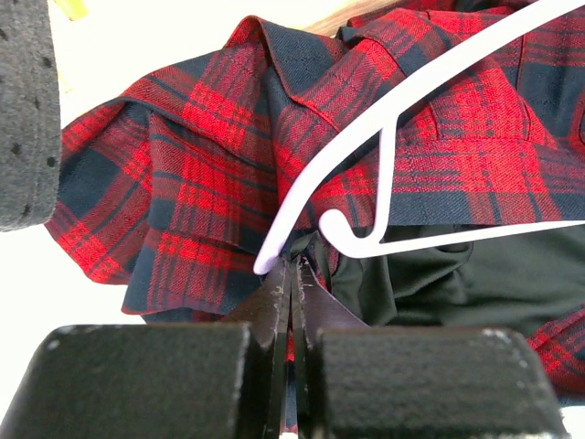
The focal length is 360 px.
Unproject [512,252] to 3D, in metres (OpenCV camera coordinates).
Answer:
(0.132, 0.019, 0.216)

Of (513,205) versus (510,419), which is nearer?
(510,419)

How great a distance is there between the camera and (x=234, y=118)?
212 millimetres

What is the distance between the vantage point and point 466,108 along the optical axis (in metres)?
0.176

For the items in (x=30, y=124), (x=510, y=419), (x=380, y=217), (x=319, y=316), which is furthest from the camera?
(x=380, y=217)

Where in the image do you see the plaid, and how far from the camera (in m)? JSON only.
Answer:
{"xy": [466, 105], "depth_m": 0.176}

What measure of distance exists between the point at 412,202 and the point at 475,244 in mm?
70

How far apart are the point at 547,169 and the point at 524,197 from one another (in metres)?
0.023

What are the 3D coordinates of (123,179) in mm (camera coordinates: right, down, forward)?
(-104, -26, 216)

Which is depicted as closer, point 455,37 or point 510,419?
point 510,419

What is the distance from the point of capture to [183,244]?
7.37 inches

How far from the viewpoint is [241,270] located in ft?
0.661

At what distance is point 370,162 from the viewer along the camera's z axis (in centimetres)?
16.7

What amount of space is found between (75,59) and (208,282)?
18.5 cm

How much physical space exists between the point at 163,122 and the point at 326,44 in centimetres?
10.7

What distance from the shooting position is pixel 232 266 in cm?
20.0

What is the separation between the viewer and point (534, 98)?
215 millimetres

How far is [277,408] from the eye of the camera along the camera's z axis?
66mm
